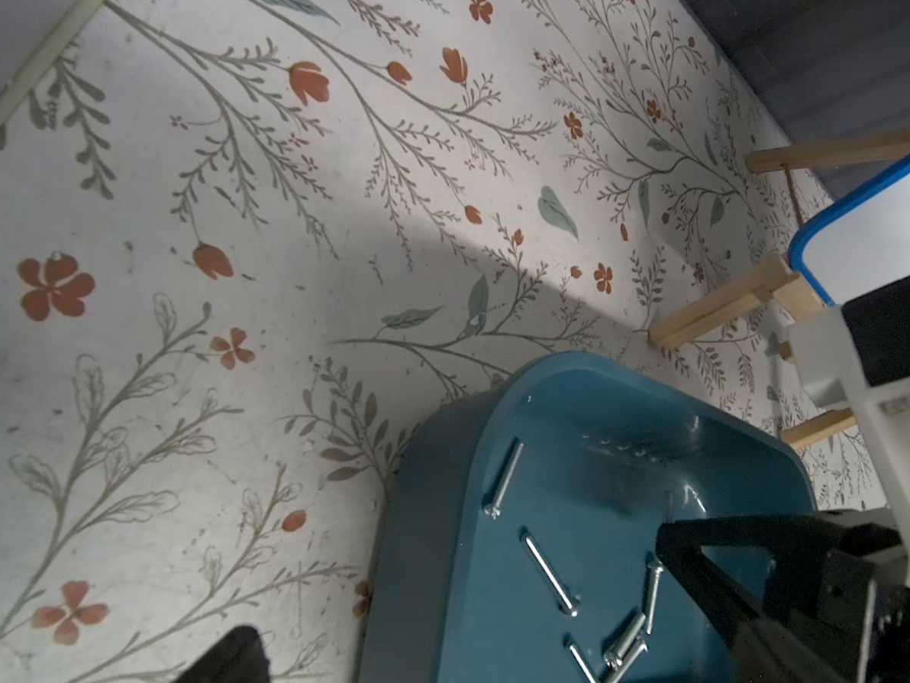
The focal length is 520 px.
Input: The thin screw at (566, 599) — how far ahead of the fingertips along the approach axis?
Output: About 95 millimetres along the axis.
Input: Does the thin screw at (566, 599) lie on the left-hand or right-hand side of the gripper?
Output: That's right.
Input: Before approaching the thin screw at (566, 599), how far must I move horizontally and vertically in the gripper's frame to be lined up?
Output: Move the gripper 31 millimetres right and 103 millimetres down.
